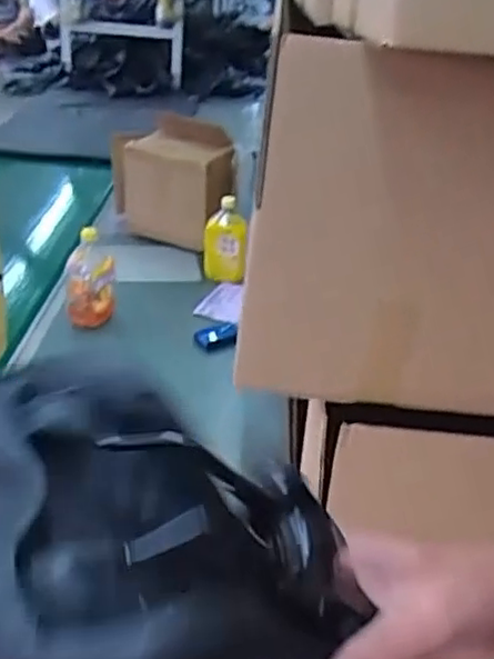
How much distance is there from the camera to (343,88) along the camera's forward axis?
23.59 inches

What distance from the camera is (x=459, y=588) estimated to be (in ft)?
1.200

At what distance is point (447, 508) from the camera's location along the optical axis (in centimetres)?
74.5

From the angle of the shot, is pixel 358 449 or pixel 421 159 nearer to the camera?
pixel 421 159

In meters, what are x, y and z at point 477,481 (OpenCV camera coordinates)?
(0.234, 0.154, 0.735)

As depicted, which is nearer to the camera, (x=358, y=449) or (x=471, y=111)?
(x=471, y=111)

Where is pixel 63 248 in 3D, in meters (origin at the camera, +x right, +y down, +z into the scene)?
(-0.626, -0.277, 2.471)

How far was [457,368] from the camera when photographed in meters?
0.732

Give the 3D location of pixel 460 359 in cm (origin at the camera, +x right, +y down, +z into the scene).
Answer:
(21.3, 3.0, 72.5)

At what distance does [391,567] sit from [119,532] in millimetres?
151

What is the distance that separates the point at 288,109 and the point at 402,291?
0.644ft

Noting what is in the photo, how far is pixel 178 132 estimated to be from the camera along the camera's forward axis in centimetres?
191.1

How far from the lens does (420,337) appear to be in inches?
27.89

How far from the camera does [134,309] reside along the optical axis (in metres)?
1.574

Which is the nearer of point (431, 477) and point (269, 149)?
point (269, 149)

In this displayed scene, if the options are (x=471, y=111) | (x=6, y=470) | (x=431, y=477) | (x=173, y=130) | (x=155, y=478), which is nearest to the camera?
(x=6, y=470)

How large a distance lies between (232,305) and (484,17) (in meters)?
1.214

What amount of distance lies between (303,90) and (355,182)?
92mm

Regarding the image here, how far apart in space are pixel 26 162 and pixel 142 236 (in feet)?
3.175

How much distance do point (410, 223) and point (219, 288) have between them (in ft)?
3.553

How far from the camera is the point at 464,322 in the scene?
2.295 ft

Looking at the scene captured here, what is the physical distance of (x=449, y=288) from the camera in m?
0.673

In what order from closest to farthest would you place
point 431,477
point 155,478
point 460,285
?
point 155,478
point 460,285
point 431,477
